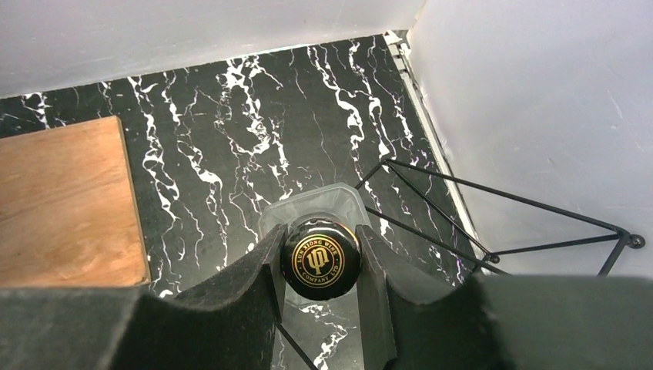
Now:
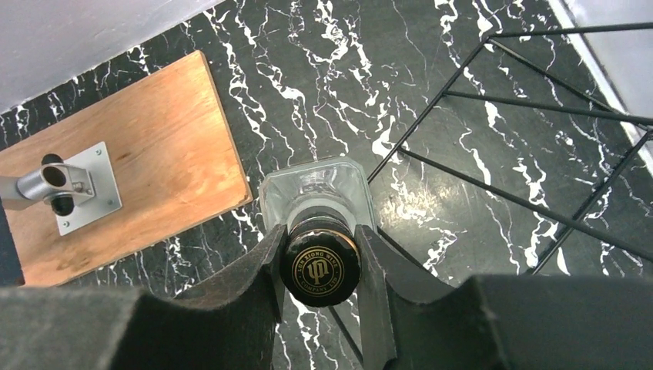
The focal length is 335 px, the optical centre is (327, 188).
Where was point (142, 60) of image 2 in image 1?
[40, 109]
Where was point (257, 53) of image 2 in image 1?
[180, 131]
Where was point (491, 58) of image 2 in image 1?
[386, 177]
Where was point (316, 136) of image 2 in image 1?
[229, 222]
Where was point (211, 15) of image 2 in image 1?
[136, 83]
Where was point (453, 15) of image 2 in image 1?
[360, 136]
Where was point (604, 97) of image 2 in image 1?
[462, 223]
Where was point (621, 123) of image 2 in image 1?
[471, 244]
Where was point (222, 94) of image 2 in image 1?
[134, 164]
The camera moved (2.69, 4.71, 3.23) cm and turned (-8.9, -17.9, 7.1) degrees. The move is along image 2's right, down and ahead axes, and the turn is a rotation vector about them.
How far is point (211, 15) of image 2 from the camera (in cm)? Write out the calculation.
Same point in image 1: (136, 83)
Lens distortion: small
Corrected for the turn = (136, 83) rotated by (8.9, 17.9, -7.1) degrees = (237, 57)
Shift in y = 57 - 15 = 42 px
Pixels from centre = 57 - 188 = -131 px
Depth = (focal length * move down - pixels from centre * move ahead) / shift = (335 * 4.71 - (-131) * 3.23) / 42 = (1577.85 - (-423.13)) / 42 = 2000.98 / 42 = 47.6 cm
